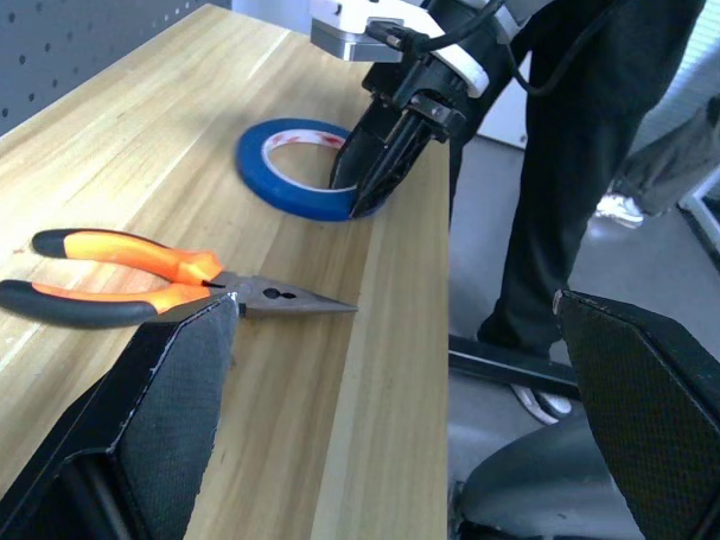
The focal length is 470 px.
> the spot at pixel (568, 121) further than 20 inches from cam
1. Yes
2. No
1
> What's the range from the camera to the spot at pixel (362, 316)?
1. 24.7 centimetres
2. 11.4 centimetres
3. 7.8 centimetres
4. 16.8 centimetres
1
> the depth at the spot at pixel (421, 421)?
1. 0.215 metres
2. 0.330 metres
1
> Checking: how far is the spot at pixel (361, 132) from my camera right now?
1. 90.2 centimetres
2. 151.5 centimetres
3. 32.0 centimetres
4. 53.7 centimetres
3
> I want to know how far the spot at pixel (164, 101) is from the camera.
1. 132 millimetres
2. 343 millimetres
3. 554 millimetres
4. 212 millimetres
2
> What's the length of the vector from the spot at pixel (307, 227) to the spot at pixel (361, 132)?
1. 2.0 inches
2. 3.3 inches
2
